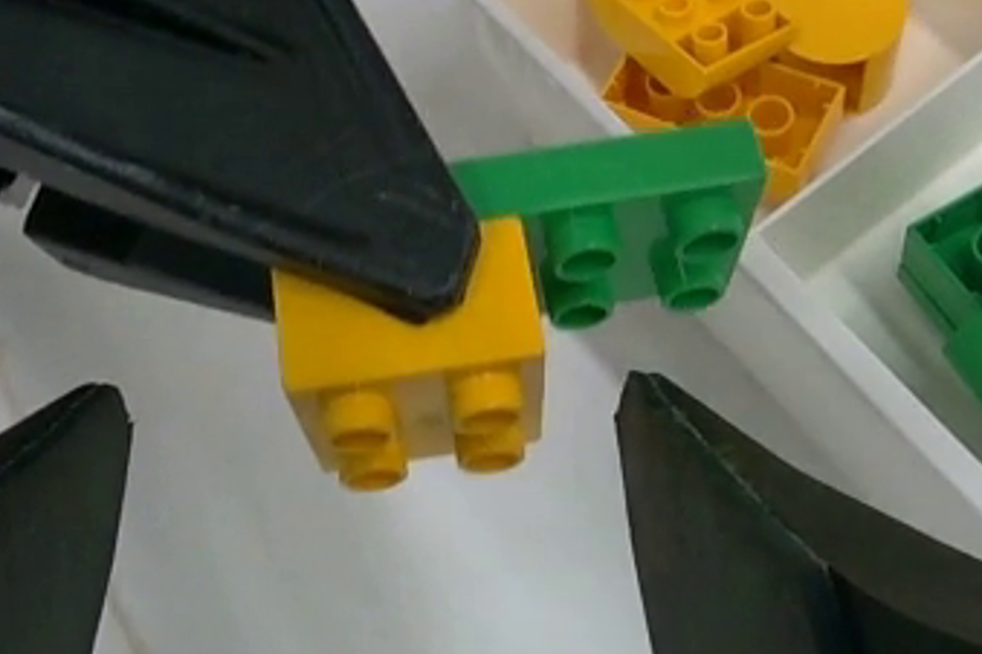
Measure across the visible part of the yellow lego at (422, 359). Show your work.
Real size ≈ 3.1 cm
Edge pixels: (283, 387), (542, 336)
Apparent size = √((542 − 283)² + (387 − 336)²) = 264 px
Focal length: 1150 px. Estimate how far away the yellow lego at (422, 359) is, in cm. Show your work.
Depth = focal length × real size / apparent size = 1150 × 3.1 / 264 = 13.5 cm
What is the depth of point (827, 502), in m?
0.097
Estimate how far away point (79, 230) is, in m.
0.184
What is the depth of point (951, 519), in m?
0.222
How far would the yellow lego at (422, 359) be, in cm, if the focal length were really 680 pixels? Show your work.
Depth = focal length × real size / apparent size = 680 × 3.1 / 264 = 8.0 cm
